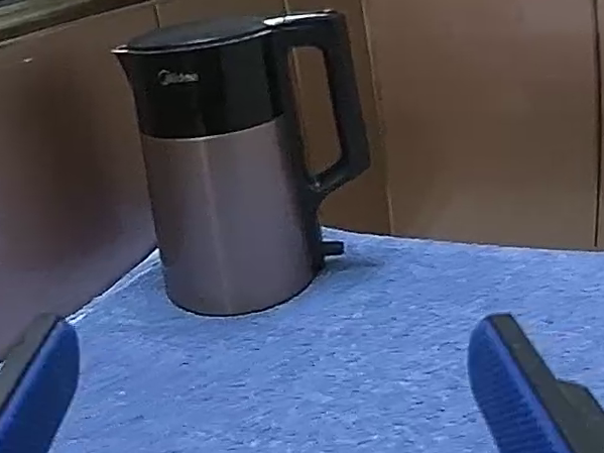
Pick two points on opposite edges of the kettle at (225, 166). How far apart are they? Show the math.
Physical size ≈ 19.4 cm
Opposite edges: (148, 181), (368, 140)
Size in the image = √((368 − 148)² + (181 − 140)²) = 224 px
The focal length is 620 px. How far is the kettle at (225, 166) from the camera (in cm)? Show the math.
Depth = focal length × physical size ÷ size in the image = 620 × 19.4 ÷ 224 = 53.7 cm
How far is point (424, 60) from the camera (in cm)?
116.8
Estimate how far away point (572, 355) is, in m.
0.390
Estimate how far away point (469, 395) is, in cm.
37.9
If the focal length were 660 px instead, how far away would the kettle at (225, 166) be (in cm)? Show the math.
Depth = focal length × physical size ÷ size in the image = 660 × 19.4 ÷ 224 = 57.2 cm
